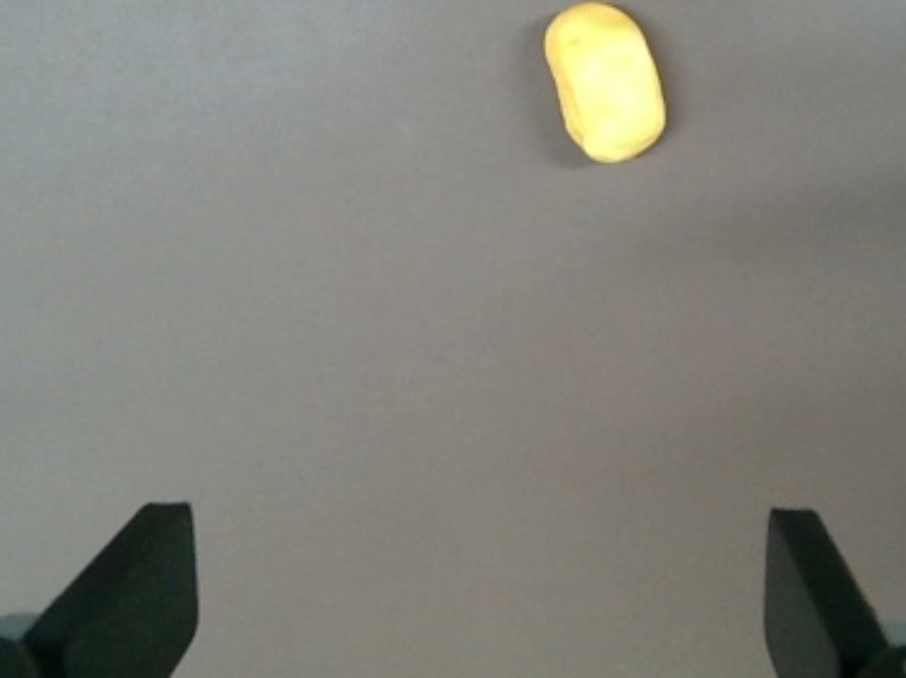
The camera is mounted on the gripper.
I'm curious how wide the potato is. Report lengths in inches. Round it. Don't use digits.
two inches
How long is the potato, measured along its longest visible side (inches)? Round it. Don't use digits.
four inches
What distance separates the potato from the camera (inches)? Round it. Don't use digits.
twenty-one inches
